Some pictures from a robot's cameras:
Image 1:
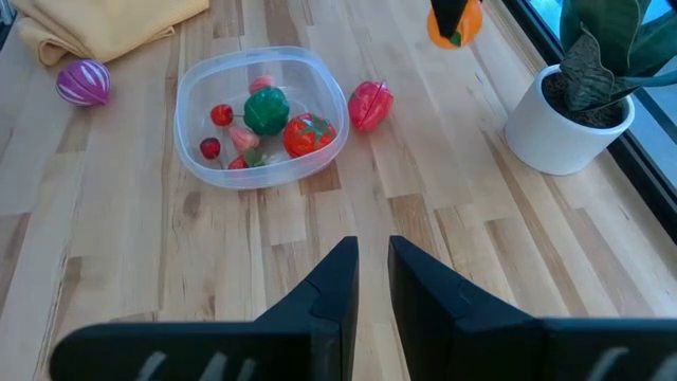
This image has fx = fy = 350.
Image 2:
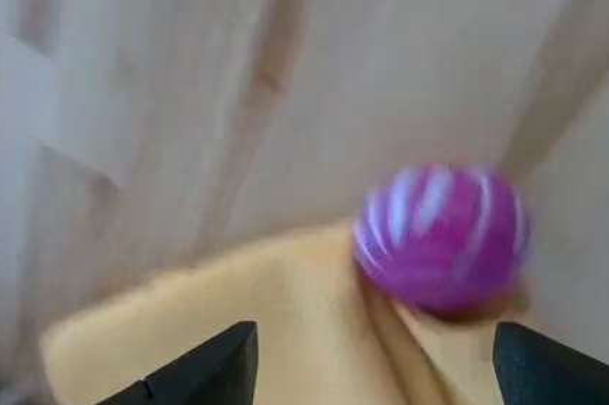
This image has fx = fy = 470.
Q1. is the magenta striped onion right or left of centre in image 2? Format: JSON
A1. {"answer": "right"}

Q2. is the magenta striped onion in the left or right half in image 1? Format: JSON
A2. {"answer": "left"}

